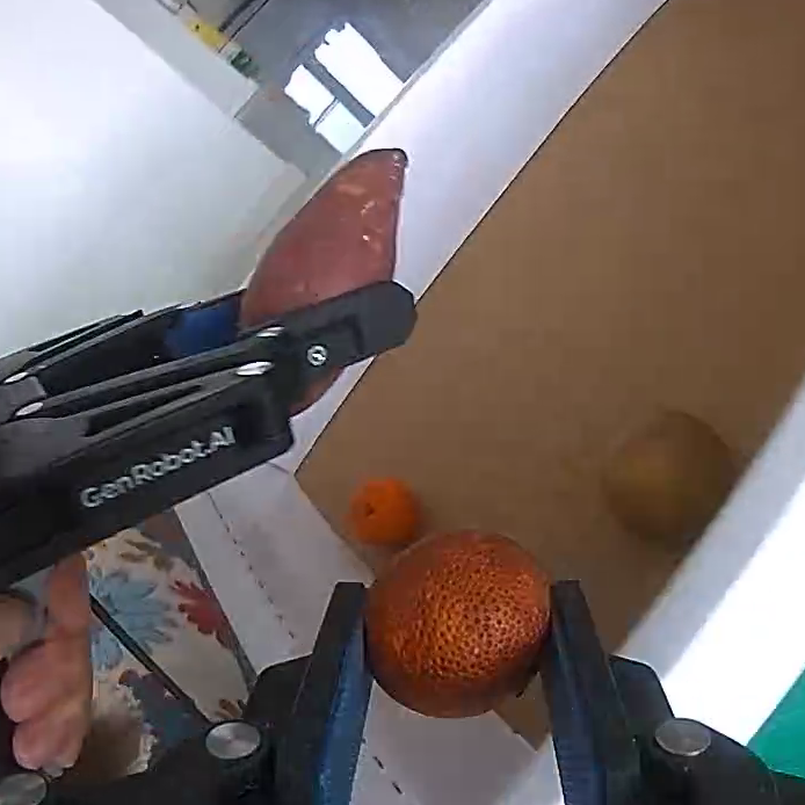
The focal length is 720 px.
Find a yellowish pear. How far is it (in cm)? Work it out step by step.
Pixel: (671, 476)
Endpoints: (627, 532), (709, 424)
Size in the image = sqrt((709 - 627)^2 + (532 - 424)^2) = 136 px
Real size: about 4.7 cm
Depth = focal length * real size / size in the image = 720 * 4.7 / 136 = 24.9 cm
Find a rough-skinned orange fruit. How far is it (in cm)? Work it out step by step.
Pixel: (457, 623)
Endpoints: (458, 530), (458, 718)
Size in the image = 718 - 530 = 188 px
Real size: about 3.2 cm
Depth = focal length * real size / size in the image = 720 * 3.2 / 188 = 12.3 cm
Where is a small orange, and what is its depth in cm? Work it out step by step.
Pixel: (385, 510)
Endpoints: (347, 516), (423, 516)
Size in the image = 423 - 347 = 76 px
Real size: about 3.6 cm
Depth = focal length * real size / size in the image = 720 * 3.6 / 76 = 34.1 cm
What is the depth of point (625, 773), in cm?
7.5
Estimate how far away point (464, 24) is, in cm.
37.1
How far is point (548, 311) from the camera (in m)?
0.336
